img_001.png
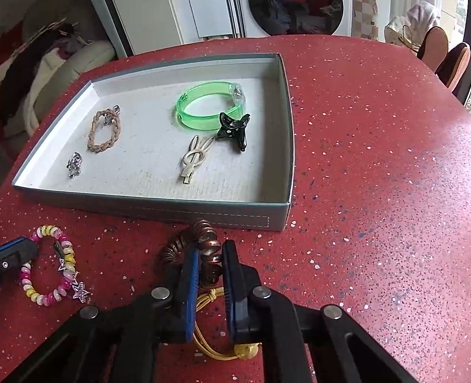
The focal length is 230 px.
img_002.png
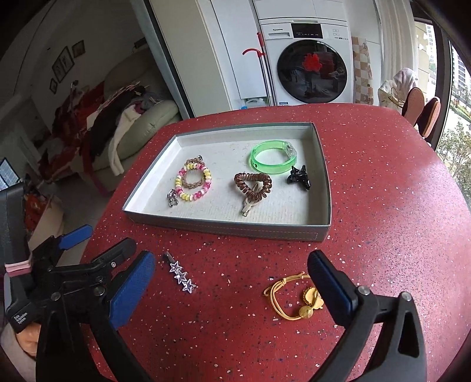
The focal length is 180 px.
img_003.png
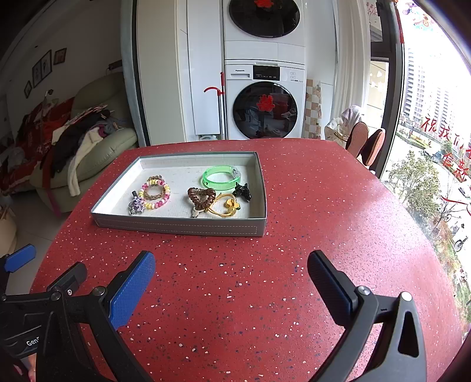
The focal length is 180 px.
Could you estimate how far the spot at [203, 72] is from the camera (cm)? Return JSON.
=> {"value_cm": 107.7}
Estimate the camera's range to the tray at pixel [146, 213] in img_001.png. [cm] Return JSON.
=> {"value_cm": 16.3}
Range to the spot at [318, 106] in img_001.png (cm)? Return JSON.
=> {"value_cm": 23.4}
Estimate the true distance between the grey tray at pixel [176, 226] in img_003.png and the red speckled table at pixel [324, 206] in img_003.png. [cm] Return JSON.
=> {"value_cm": 25.1}
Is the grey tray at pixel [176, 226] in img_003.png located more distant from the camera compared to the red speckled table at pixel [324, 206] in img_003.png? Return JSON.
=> {"value": false}
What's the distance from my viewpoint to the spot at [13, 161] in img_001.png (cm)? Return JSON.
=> {"value_cm": 87.9}
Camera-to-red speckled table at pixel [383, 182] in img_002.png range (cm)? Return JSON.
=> {"value_cm": 20.3}
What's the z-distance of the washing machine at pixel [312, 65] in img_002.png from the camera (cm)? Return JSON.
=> {"value_cm": 84.8}
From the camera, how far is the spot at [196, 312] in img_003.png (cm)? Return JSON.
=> {"value_cm": 16.8}
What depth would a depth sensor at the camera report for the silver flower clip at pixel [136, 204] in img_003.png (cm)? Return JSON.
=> {"value_cm": 29.3}
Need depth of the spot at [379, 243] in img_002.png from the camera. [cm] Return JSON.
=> {"value_cm": 15.7}
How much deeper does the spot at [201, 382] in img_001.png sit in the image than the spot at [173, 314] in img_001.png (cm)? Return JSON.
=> {"value_cm": 3.6}
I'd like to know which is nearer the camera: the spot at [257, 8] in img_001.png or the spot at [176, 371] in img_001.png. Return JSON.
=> {"value": "spot at [176, 371] in img_001.png"}
